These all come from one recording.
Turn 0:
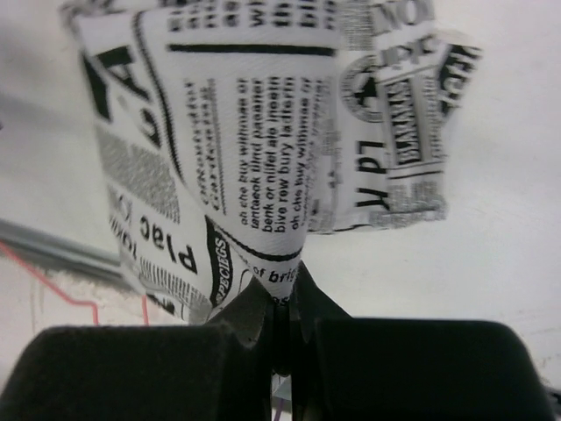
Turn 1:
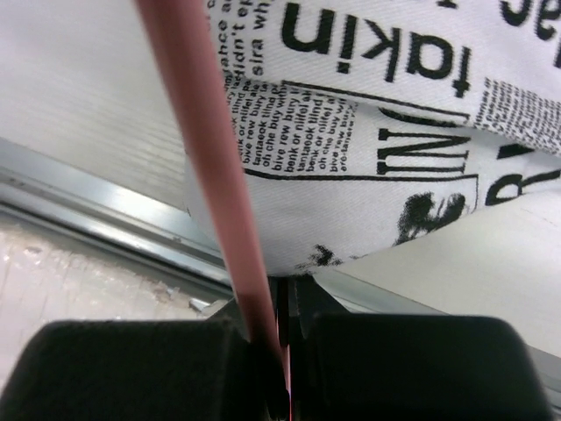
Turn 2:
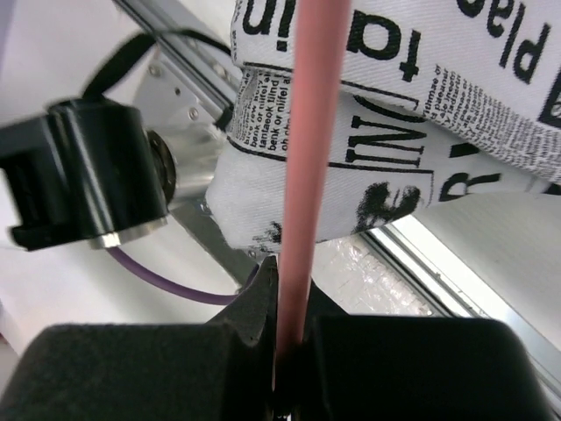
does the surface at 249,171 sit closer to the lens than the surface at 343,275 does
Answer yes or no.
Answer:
Yes.
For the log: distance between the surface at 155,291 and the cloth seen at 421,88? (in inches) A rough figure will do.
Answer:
15 inches.
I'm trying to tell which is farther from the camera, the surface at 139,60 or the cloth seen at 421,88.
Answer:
The surface at 139,60.
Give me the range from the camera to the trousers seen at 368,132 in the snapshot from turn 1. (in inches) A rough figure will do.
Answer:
4 inches.
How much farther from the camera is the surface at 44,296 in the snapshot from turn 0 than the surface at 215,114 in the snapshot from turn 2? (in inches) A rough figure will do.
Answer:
4 inches.
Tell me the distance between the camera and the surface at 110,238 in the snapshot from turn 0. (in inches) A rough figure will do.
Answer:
14 inches.
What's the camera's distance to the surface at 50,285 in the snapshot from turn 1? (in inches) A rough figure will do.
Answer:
7 inches.
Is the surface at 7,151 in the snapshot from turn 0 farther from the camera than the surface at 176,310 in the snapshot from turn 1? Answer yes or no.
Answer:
Yes.
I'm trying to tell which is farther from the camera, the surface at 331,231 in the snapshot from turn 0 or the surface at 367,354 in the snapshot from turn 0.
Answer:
The surface at 331,231 in the snapshot from turn 0.
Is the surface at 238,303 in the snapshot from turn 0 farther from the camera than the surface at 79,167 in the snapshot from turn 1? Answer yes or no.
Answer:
No.
